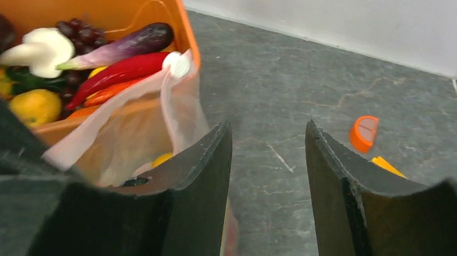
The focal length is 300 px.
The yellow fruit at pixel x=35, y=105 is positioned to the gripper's left.
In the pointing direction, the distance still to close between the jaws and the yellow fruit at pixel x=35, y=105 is 163 mm.
